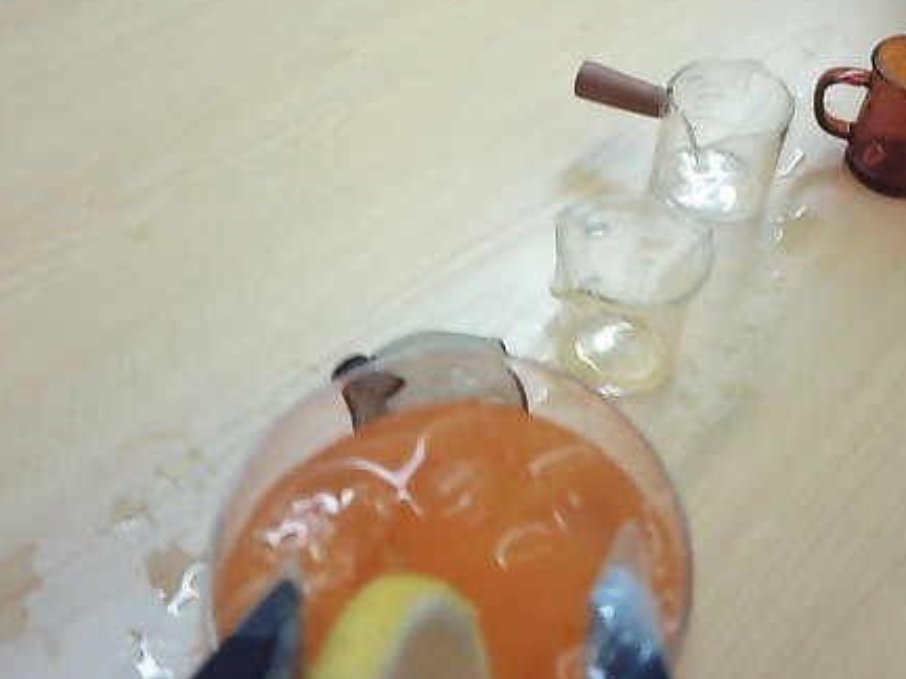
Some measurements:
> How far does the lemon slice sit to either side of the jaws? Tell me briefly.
Probably 0.5 cm left.
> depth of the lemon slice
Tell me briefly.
About 9.8 cm.
